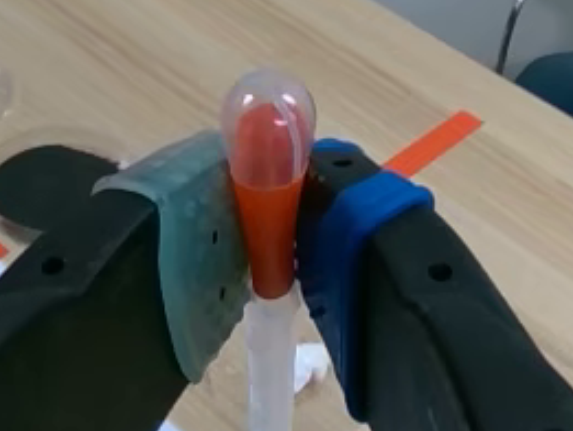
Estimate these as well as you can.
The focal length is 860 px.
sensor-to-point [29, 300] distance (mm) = 77
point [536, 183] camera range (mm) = 577
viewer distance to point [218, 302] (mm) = 110
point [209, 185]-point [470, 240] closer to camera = point [209, 185]
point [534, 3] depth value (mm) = 1284
